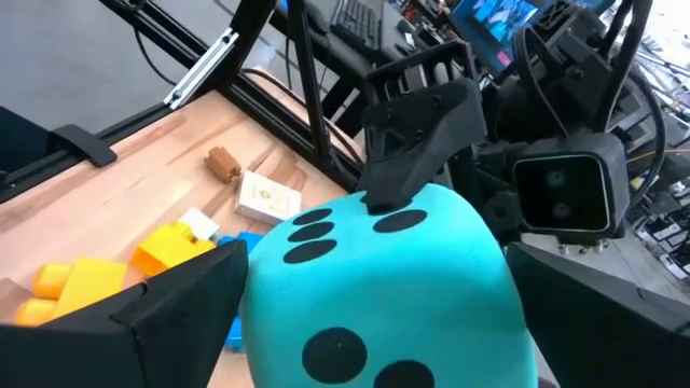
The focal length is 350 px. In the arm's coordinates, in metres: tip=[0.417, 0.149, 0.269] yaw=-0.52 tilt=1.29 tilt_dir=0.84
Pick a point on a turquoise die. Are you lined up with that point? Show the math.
Turquoise die: pixel (382, 307)
Where the gripper would land if lowered vertically: (378, 255)
Error right in the image ≈ -0.005 m
Error up in the image ≈ -0.022 m
Image right, in the arm's axes = (cos(yaw), sin(yaw)) = (cos(-0.52), sin(-0.52)) = (0.868, -0.497)
Image up, in the arm's axes = (-sin(yaw), cos(yaw)) = (0.497, 0.868)
Move = error right × image right + error up × image up = -0.005 × (0.868, -0.497) + (-0.022) × (0.497, 0.868) = (-0.015, -0.017) m
New position = tip + move = (0.417, 0.149) + (-0.015, -0.017) = (0.402, 0.132) m
Length of the move = √((-0.015)² + (-0.017)²) = 0.023 m
Lined up (within 0.02 m)? 0.023 ≥ 0.02, so no
